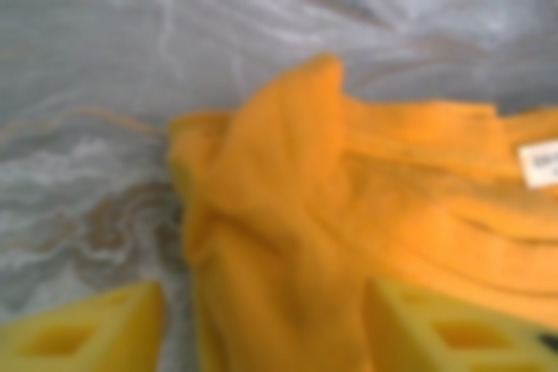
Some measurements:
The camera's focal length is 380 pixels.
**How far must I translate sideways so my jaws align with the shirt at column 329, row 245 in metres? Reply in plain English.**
Looks like 0.018 meters right.

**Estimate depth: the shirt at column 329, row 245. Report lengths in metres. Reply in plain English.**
Estimated at 0.103 meters.

